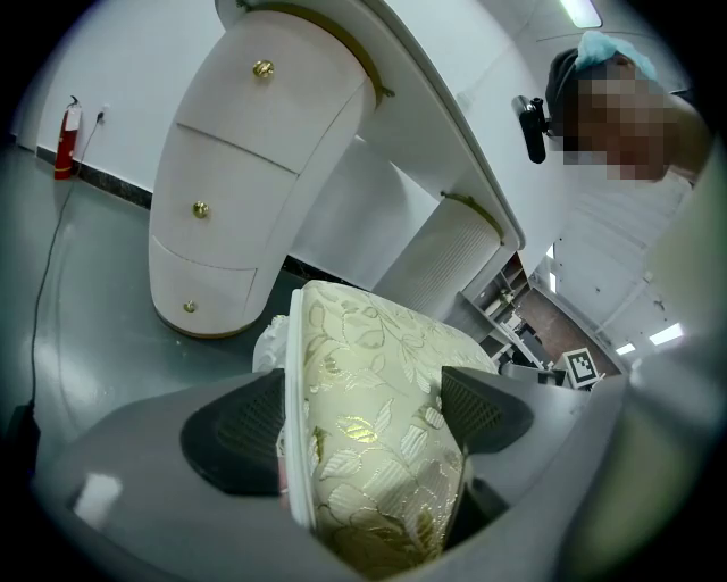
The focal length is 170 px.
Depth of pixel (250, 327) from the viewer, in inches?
18.9 in
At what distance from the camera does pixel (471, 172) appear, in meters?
0.331 m
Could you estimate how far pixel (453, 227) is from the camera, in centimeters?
50.6 cm
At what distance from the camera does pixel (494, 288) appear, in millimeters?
1428 mm
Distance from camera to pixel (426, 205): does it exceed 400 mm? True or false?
true
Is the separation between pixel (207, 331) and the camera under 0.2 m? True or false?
false
